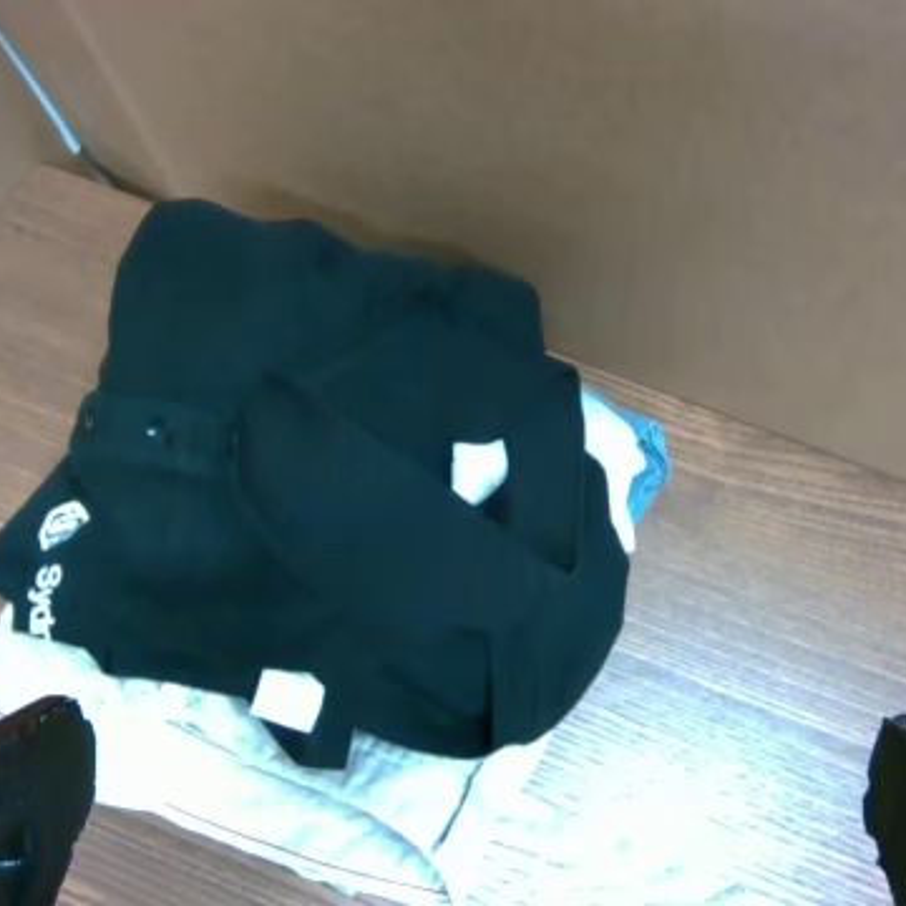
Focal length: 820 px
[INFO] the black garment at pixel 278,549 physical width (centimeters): 25.5
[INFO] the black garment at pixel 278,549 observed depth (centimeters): 32.1
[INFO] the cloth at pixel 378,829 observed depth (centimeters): 36.3
